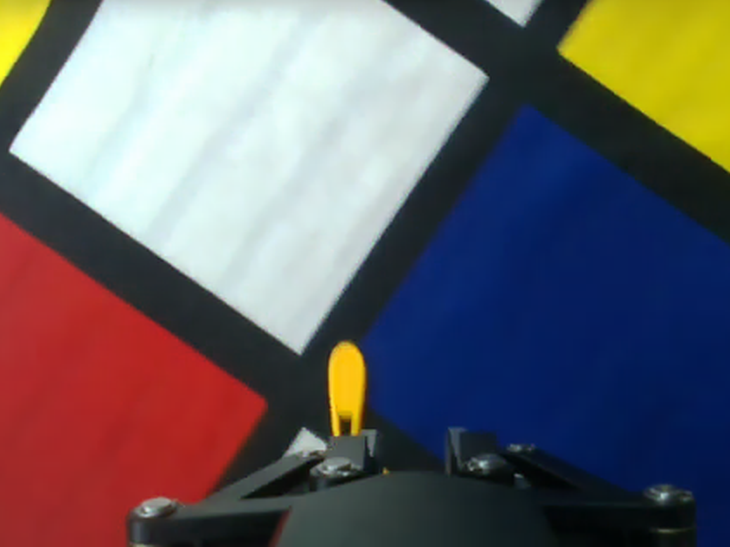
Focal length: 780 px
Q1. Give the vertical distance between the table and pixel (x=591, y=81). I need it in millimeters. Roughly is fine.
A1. 0

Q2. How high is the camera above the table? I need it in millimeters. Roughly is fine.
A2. 359

